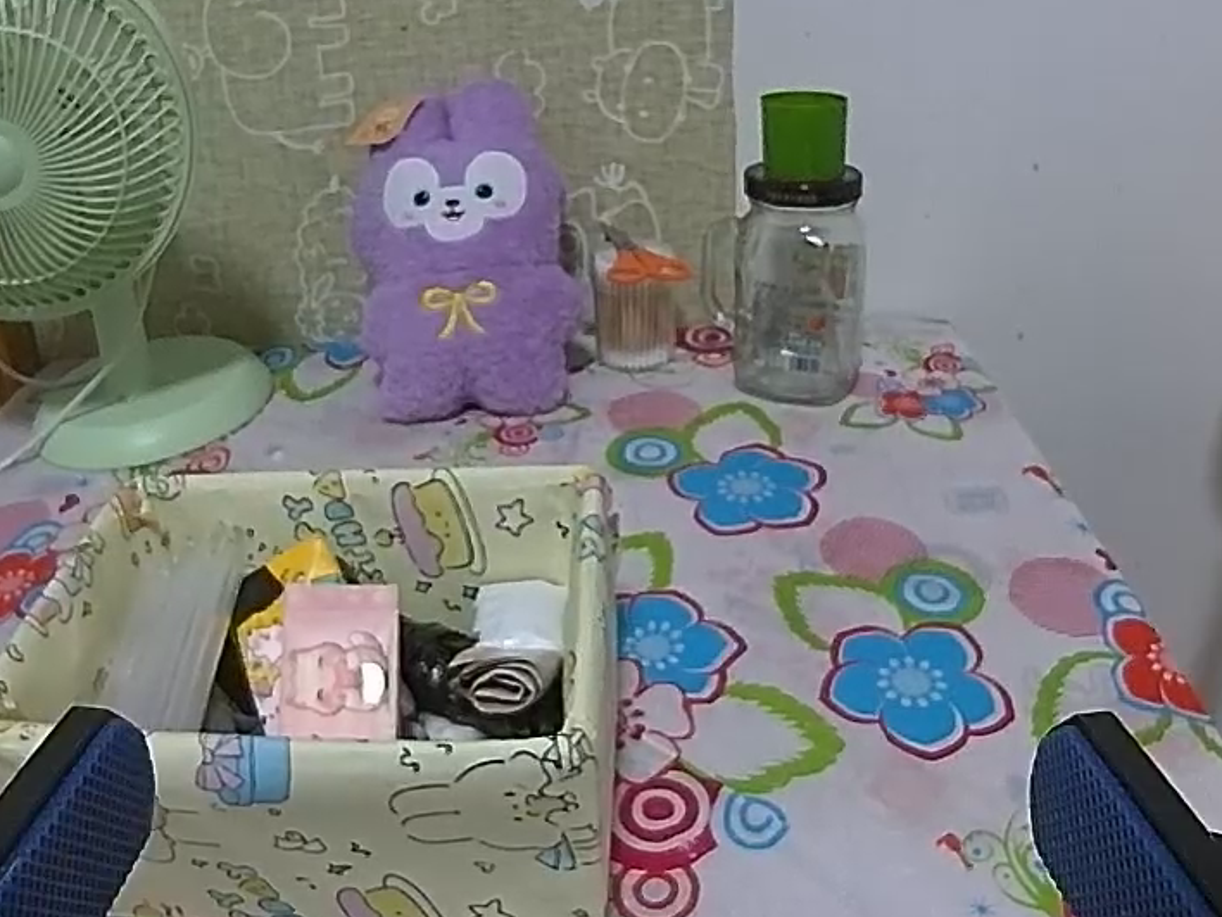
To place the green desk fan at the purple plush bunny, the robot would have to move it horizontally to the right in the image.
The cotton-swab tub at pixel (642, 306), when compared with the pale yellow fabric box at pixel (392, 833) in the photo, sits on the right.
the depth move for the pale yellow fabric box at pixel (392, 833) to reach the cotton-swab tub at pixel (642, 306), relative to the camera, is farther
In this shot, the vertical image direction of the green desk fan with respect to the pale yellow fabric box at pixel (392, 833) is up.
